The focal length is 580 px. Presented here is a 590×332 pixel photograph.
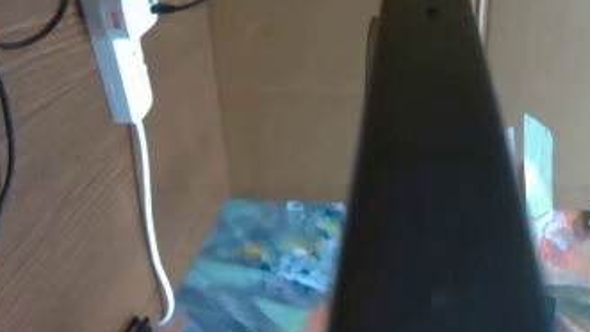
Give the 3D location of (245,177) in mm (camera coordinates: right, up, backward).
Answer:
(-88, -21, -1096)

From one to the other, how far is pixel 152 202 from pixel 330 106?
14.17 inches

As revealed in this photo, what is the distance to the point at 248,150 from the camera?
106.7 cm

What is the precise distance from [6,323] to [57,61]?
235 millimetres

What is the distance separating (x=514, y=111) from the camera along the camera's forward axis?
937 mm

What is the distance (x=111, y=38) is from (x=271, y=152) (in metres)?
0.48

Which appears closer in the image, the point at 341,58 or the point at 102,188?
the point at 102,188

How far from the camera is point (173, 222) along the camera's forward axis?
84.5cm

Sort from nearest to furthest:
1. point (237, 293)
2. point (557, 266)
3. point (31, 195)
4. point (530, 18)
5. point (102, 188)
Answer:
point (31, 195), point (102, 188), point (530, 18), point (557, 266), point (237, 293)

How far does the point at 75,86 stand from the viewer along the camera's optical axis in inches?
23.50

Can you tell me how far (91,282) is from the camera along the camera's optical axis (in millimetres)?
636

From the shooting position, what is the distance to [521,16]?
2.834 feet

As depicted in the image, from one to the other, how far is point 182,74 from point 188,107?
5.1 cm

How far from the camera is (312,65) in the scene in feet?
3.17

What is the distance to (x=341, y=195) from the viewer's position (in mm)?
1078

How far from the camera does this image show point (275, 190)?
1.10m

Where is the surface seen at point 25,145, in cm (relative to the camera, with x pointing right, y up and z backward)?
(-22.6, 1.7, -52.8)

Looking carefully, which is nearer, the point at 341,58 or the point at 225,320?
the point at 341,58

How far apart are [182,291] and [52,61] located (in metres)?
0.77

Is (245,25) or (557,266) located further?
(557,266)

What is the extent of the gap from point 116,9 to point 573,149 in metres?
0.75

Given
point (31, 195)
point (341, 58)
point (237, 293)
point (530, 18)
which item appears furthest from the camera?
point (237, 293)

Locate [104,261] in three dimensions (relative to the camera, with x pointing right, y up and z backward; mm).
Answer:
(-203, -103, -660)
